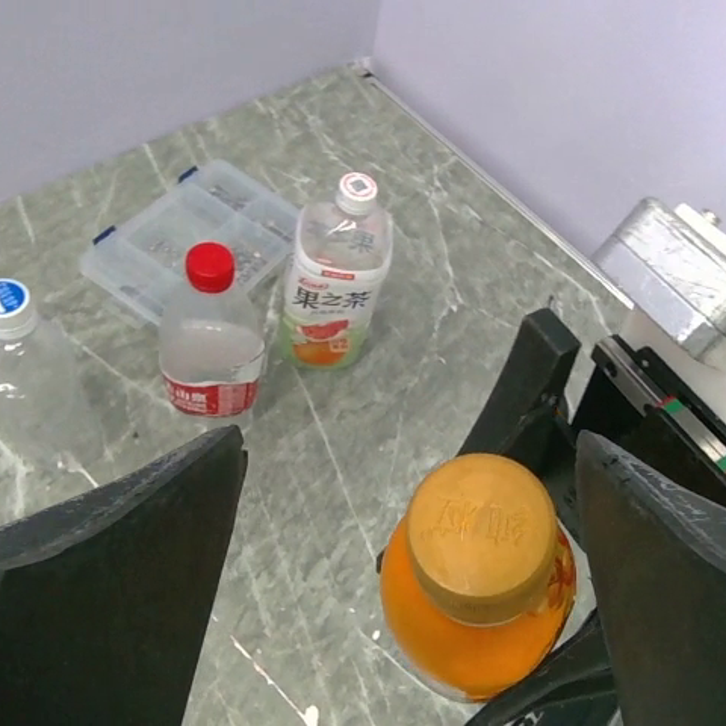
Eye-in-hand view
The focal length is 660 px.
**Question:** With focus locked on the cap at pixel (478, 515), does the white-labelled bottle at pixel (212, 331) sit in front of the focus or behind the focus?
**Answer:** behind the focus

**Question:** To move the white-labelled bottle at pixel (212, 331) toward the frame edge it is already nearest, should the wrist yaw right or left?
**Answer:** right

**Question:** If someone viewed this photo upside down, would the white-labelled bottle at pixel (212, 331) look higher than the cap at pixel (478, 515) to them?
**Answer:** no

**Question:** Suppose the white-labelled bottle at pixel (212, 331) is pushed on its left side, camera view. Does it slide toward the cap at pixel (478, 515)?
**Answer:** yes

